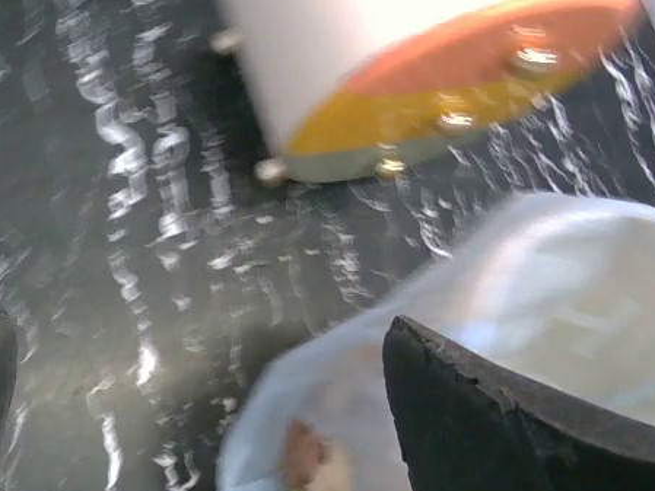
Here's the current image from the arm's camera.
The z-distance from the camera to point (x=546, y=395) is 100 mm.
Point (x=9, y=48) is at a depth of 464 mm.
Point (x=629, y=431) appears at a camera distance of 88 mm.
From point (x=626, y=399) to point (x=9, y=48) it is 497 mm.
